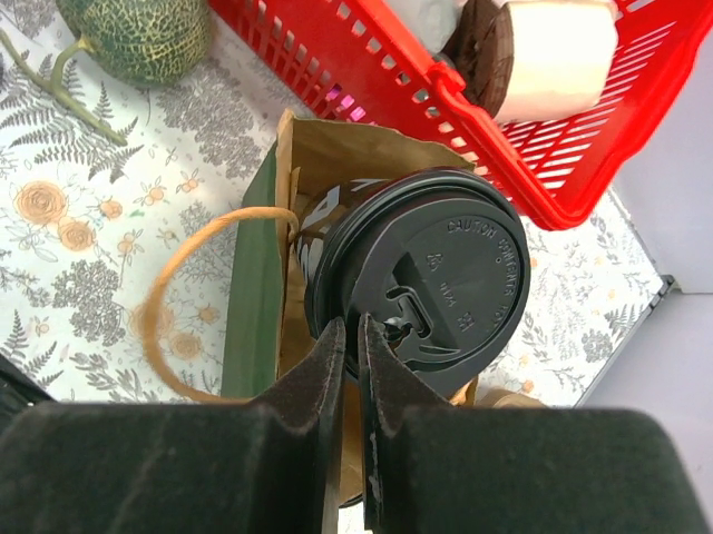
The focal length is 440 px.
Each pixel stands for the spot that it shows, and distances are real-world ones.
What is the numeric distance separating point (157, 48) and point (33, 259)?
0.732 feet

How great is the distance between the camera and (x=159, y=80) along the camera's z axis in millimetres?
378

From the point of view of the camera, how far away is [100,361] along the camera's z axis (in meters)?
0.42

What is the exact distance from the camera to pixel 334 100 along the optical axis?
0.43m

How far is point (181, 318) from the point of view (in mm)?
445

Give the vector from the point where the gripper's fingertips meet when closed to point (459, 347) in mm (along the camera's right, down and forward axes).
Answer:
(39, 9, 13)

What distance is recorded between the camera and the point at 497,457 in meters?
0.03

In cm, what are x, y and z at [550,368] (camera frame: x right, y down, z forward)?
(27.9, 14.0, 62.7)

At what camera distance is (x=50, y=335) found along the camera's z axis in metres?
0.40

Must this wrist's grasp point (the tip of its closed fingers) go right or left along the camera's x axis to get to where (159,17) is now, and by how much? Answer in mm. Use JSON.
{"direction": "left", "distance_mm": 152}

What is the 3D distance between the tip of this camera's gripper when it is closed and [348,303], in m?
0.01

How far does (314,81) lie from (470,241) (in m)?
0.33

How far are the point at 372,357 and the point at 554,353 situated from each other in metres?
0.60

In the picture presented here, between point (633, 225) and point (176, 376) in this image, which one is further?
point (633, 225)

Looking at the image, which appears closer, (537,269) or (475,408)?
(475,408)

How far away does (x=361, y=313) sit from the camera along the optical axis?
14.4cm

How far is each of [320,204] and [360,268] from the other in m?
0.07

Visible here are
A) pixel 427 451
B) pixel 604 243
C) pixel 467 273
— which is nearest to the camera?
pixel 427 451

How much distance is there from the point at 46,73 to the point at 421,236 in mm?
440

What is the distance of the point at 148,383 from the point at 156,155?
22.9cm

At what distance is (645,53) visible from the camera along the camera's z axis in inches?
16.26

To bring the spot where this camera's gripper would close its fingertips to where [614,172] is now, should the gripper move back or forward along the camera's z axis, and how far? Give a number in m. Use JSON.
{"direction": "forward", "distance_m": 0.189}

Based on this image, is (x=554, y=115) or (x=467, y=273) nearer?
(x=467, y=273)

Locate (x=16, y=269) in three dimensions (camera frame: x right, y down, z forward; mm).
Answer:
(-310, -2, 393)

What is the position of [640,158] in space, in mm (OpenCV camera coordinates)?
(411, -165, 629)

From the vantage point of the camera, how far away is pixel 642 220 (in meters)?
0.70

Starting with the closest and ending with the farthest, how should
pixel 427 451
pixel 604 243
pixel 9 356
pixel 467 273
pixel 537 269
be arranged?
pixel 427 451 < pixel 467 273 < pixel 9 356 < pixel 537 269 < pixel 604 243
